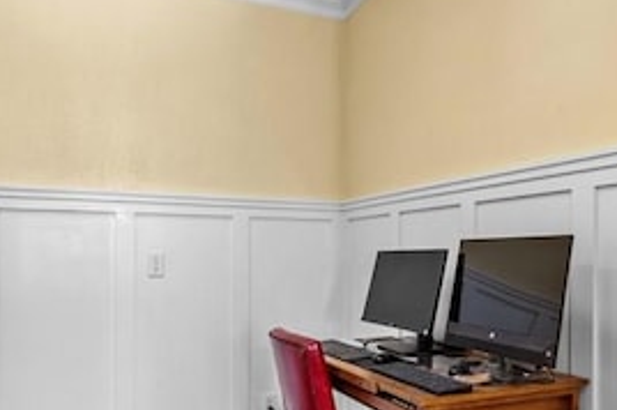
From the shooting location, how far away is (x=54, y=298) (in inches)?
119

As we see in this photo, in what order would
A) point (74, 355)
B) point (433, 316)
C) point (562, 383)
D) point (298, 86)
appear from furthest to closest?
point (298, 86), point (74, 355), point (433, 316), point (562, 383)

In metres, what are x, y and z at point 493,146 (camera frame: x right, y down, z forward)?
(0.77, -0.23, 2.29)

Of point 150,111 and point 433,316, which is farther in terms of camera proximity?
point 150,111

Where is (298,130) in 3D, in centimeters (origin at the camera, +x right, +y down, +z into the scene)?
(-4, -44, 360)

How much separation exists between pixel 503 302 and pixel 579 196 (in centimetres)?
44

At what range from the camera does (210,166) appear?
11.1 ft

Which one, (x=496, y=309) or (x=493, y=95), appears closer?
(x=496, y=309)

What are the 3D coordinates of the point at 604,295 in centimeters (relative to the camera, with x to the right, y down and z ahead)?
(97, 30, 176)

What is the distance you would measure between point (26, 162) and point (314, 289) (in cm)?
168

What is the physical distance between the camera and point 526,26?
215 centimetres

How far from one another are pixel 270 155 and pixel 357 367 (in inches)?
70.2

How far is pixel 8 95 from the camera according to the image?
3054mm

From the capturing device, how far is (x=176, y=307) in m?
3.21

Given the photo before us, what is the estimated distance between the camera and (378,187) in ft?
10.5

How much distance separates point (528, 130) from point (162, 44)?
6.92 ft

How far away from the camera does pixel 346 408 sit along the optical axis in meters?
3.20

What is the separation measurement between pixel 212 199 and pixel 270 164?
42 cm

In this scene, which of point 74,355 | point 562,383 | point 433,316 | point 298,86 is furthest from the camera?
point 298,86

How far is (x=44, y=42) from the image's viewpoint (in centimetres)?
314

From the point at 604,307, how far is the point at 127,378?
2405 mm

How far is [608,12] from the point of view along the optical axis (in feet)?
5.91

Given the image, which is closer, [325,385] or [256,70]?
[325,385]
